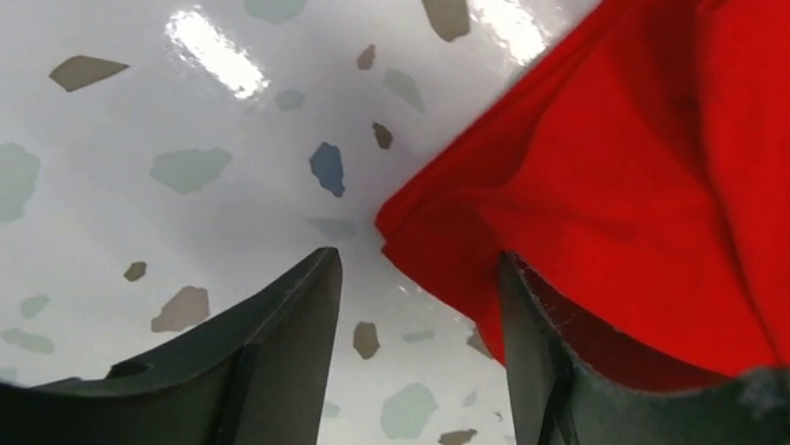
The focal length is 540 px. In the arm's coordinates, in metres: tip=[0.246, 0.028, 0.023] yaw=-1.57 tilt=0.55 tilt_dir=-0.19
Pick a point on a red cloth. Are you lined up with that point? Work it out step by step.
Red cloth: pixel (677, 167)
Where the gripper would land: (414, 245)
Gap right in the image ≈ 0.078 m
Gap up in the image ≈ 0.022 m
Image right, in the arm's axes = (cos(yaw), sin(yaw)) = (cos(-1.57), sin(-1.57)) = (0.001, -1.000)
Image up, in the arm's axes = (-sin(yaw), cos(yaw)) = (1.000, 0.001)
Move = gap right · image right + gap up · image up = 0.078 · (0.001, -1.000) + 0.022 · (1.000, 0.001) = (0.022, -0.078) m
Target = tip + move = (0.246, 0.028) + (0.022, -0.078) = (0.268, -0.050) m
Length of the move = √(0.022² + (-0.078)²) = 0.081 m
Lined up (within 0.02 m)? 0.081 ≥ 0.02, so no
